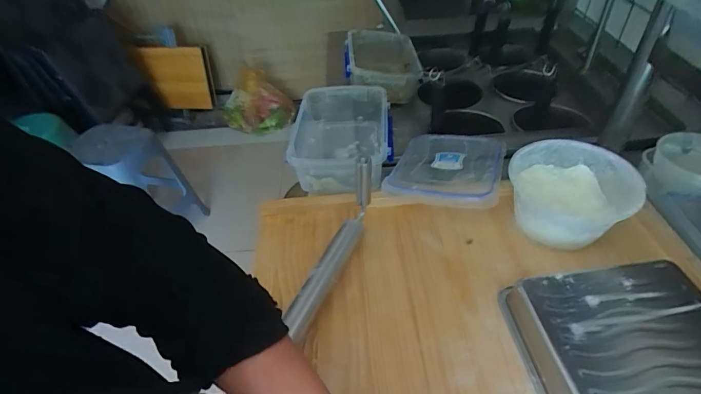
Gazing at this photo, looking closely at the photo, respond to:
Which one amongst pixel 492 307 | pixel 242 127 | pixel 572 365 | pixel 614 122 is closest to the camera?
pixel 572 365

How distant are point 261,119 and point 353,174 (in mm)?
1687

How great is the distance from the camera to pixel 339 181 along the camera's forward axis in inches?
27.08

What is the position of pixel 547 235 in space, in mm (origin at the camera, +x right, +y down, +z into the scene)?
(270, 53, 540)

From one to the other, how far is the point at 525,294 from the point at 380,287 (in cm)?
18.8

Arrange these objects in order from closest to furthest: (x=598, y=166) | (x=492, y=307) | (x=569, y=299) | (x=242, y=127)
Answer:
(x=569, y=299)
(x=492, y=307)
(x=598, y=166)
(x=242, y=127)

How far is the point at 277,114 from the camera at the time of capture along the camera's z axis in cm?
223.9

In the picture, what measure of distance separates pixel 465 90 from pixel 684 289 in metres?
0.751

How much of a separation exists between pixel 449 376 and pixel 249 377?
24.6cm

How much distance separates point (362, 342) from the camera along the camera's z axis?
492 millimetres

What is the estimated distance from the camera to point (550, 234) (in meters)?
0.534

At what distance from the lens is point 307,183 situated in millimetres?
716

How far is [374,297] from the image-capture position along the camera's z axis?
54.1 cm

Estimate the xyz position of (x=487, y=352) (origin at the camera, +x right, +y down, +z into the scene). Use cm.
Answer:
(16.2, 18.3, 46.4)

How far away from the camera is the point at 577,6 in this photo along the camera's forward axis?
4.224 feet

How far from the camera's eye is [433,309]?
0.524 metres

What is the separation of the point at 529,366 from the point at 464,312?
3.85 inches

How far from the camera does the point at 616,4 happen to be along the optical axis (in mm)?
966

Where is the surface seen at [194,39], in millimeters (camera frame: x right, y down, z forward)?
(-924, -930, 2324)

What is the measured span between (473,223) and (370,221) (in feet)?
0.512

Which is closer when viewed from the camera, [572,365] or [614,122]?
[572,365]

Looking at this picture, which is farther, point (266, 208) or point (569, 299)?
point (266, 208)

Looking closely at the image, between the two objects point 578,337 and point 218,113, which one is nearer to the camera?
point 578,337
